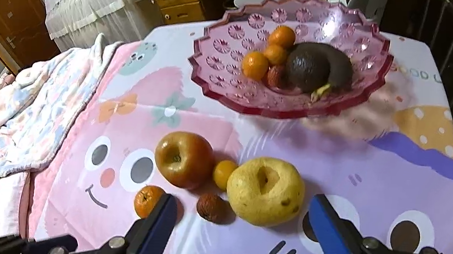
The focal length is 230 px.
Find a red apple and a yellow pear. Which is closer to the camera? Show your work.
Red apple: at (183, 160), depth ≈ 22.8 cm
Yellow pear: at (265, 191), depth ≈ 18.9 cm
Depths: 18.9 < 22.8
Closer: yellow pear
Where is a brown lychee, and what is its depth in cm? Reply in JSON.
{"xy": [211, 208], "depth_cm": 22.0}
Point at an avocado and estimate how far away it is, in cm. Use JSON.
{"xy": [306, 68], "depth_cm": 26.3}
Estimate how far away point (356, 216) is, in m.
0.204
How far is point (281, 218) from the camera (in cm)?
18.5
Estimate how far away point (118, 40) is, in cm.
145.4
